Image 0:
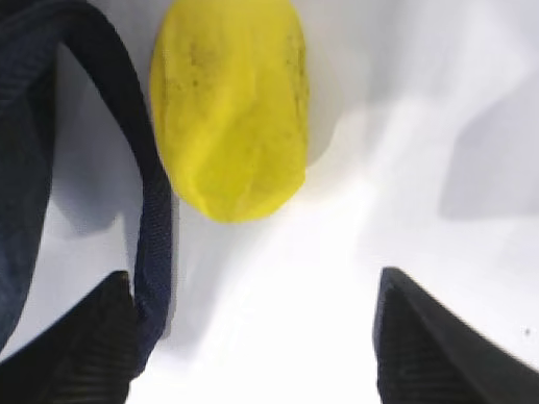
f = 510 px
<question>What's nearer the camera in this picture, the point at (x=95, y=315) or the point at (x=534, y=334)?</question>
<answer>The point at (x=95, y=315).</answer>
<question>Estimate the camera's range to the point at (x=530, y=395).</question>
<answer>Roughly 7.2 cm.</answer>
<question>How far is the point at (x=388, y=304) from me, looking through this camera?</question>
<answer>Roughly 10.9 cm.</answer>
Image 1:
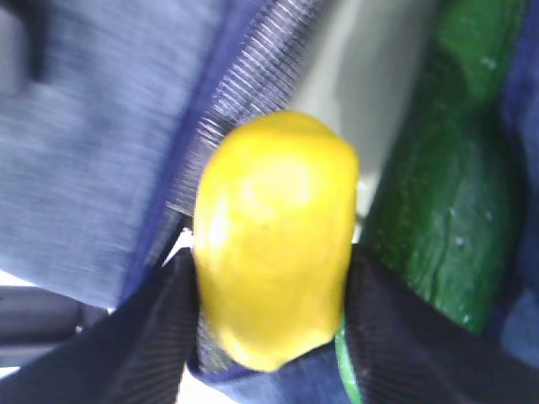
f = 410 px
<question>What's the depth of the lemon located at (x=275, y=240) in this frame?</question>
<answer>Roughly 10.4 cm.</answer>
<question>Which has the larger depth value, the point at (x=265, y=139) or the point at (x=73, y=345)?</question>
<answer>The point at (x=265, y=139).</answer>
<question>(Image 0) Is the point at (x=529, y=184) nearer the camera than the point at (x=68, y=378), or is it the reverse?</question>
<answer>The point at (x=68, y=378).</answer>
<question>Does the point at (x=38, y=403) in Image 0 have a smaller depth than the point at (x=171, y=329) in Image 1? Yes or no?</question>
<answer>Yes.</answer>
